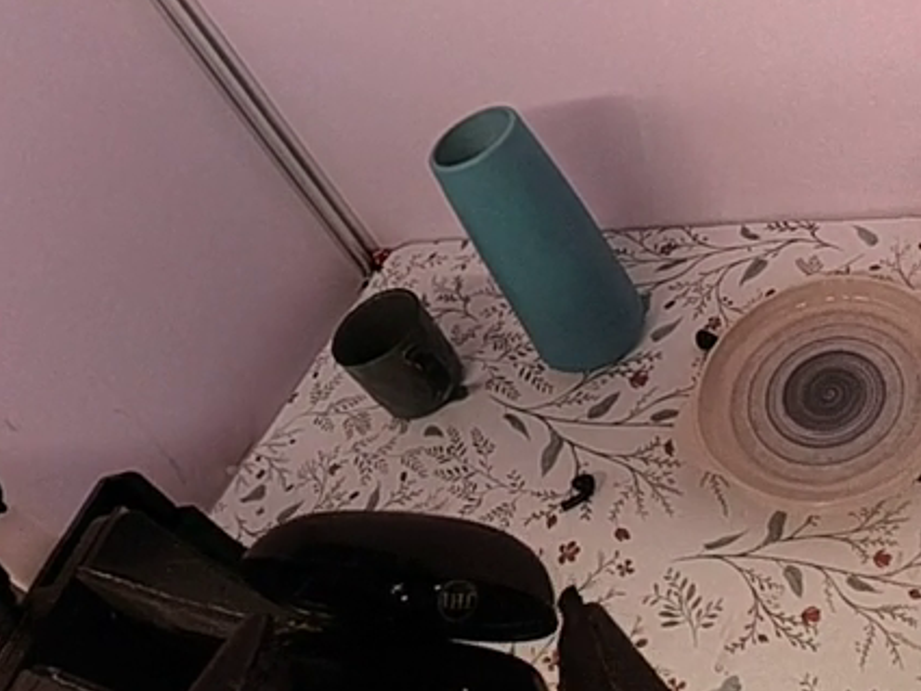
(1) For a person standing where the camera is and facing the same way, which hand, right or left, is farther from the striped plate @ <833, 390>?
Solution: Left
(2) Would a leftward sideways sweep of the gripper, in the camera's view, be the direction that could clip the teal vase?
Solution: No
